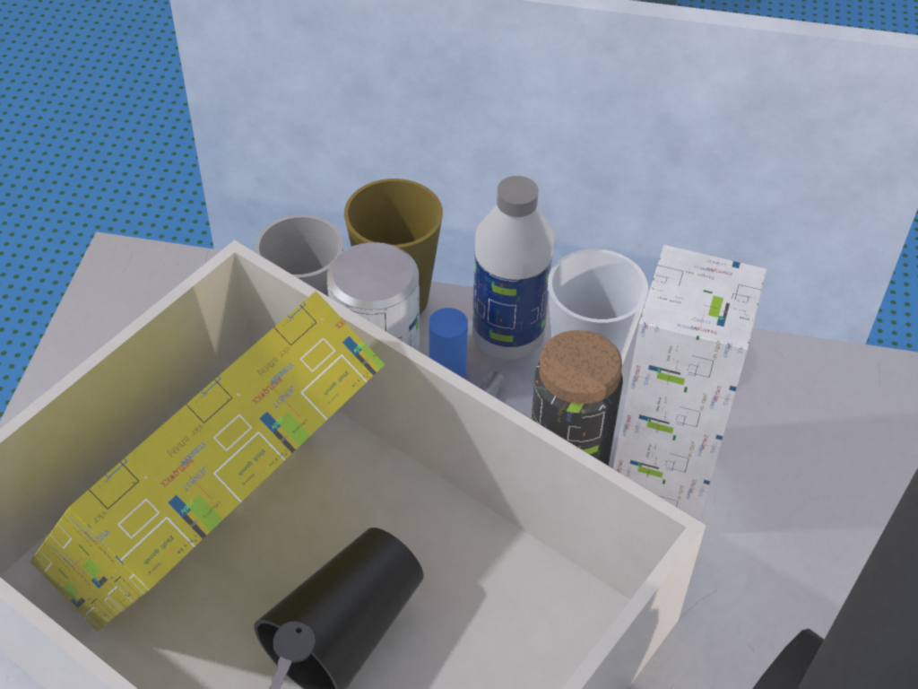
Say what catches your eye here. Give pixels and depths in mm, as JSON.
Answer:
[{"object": "cylinder", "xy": [449, 339], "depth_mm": 1005}, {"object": "jar", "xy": [579, 390], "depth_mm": 875}]

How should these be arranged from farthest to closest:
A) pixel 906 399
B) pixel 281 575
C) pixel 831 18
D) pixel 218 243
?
pixel 831 18, pixel 218 243, pixel 906 399, pixel 281 575

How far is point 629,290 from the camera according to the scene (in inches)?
39.86

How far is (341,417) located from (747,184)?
0.52 metres

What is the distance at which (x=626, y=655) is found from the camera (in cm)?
81.8

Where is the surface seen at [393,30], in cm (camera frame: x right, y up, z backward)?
(-6.2, 29.5, -125.2)

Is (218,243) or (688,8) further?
(218,243)

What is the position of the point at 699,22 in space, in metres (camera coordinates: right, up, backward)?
(0.214, 0.286, -1.184)

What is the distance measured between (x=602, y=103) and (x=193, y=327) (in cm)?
49.6

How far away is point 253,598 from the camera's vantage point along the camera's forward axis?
3.016 ft

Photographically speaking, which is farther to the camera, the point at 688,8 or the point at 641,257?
the point at 641,257

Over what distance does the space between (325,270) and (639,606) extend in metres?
0.35

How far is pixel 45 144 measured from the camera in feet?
8.15

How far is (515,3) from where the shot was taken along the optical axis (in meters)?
1.20

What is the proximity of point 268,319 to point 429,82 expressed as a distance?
1.275 ft

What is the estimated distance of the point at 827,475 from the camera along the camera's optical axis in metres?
1.00

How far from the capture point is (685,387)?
0.85 m

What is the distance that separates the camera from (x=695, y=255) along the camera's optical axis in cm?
85.3
